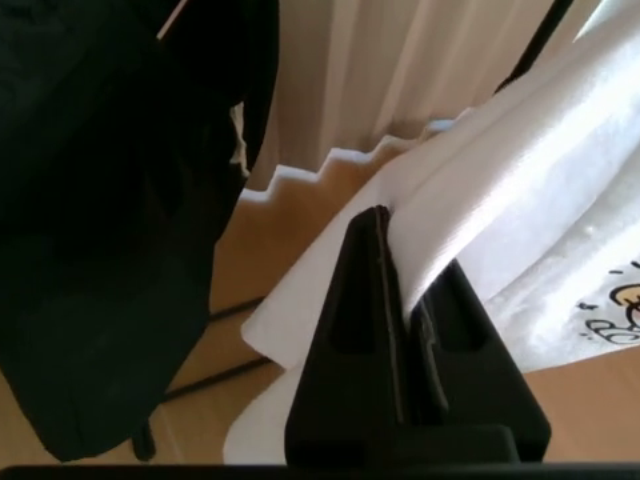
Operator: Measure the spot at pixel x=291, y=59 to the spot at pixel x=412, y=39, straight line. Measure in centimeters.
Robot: 32.1
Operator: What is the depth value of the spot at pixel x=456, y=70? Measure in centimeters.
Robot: 124.5
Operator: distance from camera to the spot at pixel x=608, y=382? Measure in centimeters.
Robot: 124.2
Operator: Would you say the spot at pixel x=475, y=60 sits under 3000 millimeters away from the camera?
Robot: yes
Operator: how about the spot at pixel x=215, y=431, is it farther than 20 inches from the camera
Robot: yes
